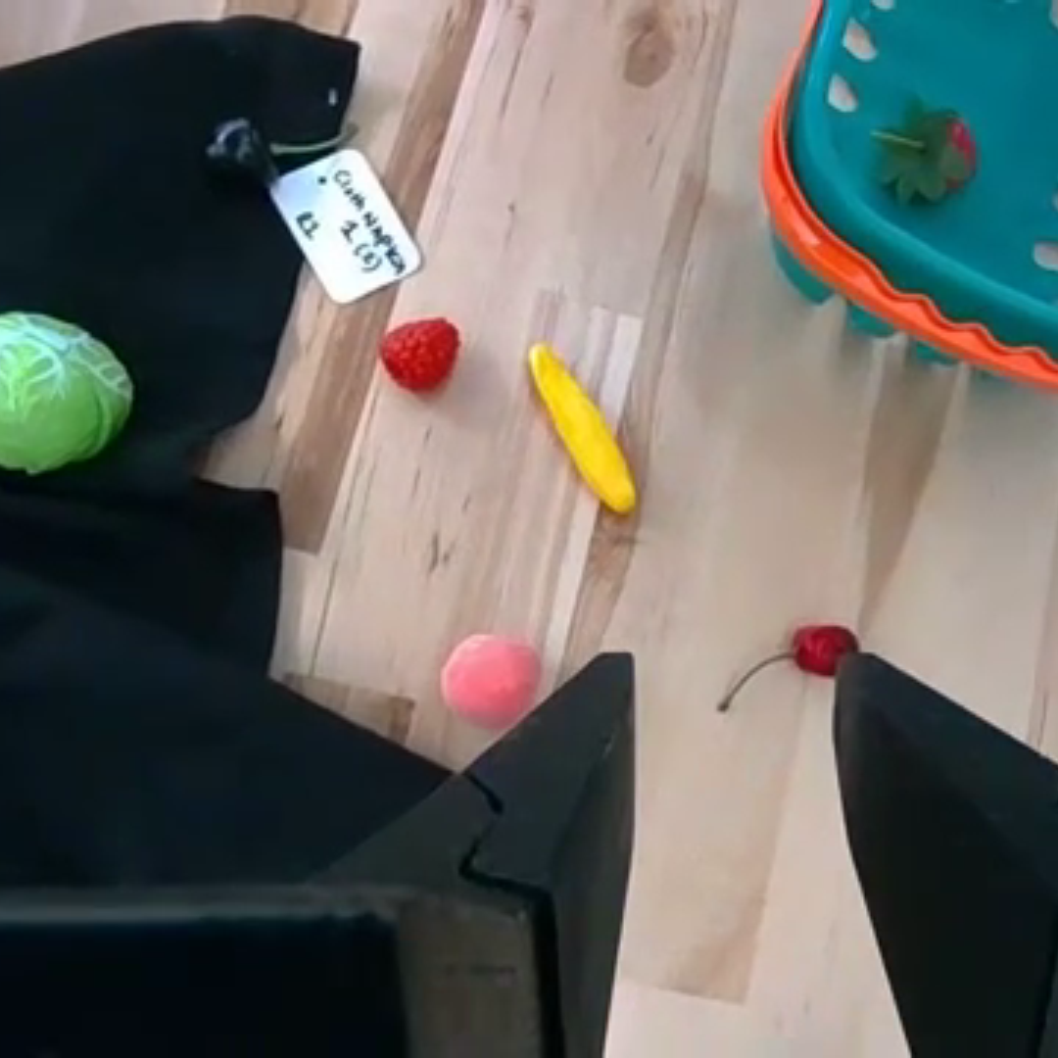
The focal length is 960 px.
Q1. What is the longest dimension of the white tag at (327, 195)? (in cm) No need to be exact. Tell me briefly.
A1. It measures roughly 5 cm.

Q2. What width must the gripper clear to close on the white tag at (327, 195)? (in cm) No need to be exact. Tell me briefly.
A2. My estimate is 3 cm.

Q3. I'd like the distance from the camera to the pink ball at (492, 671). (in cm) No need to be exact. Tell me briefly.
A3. 31 cm or so.

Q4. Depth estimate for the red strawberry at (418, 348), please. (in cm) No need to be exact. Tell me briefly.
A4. Its depth is about 32 cm.

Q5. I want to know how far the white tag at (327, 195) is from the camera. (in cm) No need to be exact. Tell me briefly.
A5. 34 cm, roughly.

